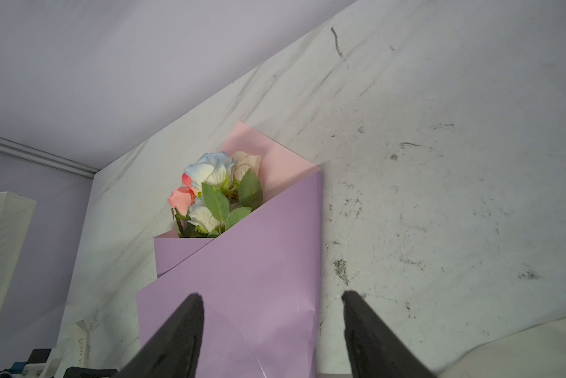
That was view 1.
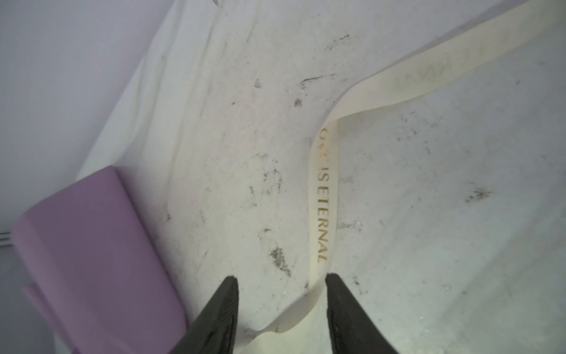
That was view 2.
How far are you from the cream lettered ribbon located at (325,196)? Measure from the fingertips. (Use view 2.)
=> About 9.2 cm from the cream lettered ribbon located at (325,196).
